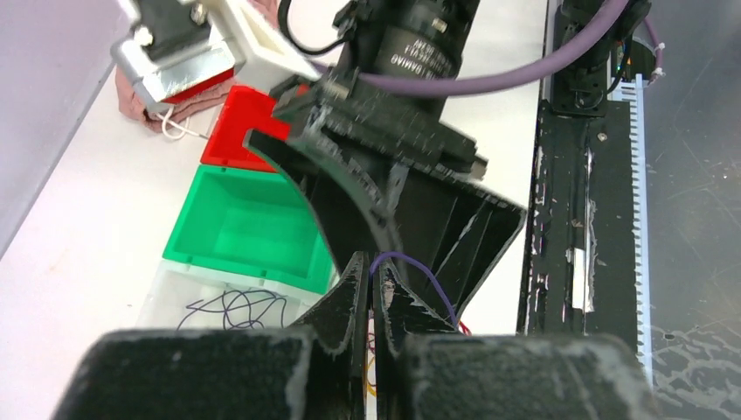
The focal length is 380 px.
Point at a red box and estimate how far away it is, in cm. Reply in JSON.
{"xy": [245, 115], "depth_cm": 51.8}
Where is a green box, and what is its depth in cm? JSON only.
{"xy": [245, 232], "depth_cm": 50.0}
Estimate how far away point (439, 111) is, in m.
0.173
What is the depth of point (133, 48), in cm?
12.4
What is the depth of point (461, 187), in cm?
15.0
